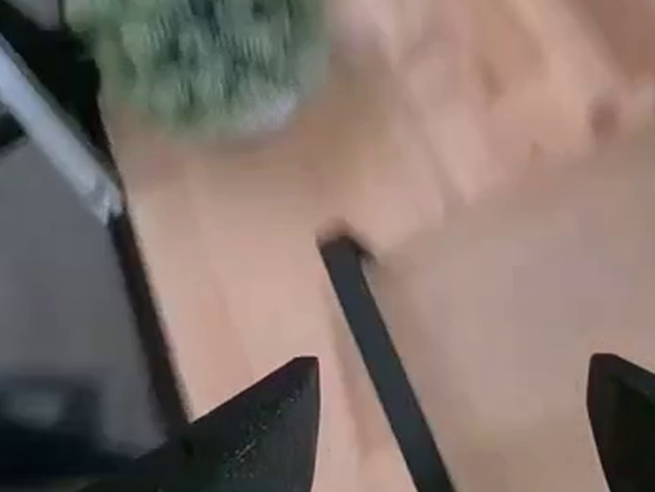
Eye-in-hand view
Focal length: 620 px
- in-plane offset from the gripper's centerline to the spiky green plant: 12 cm left / 7 cm up.
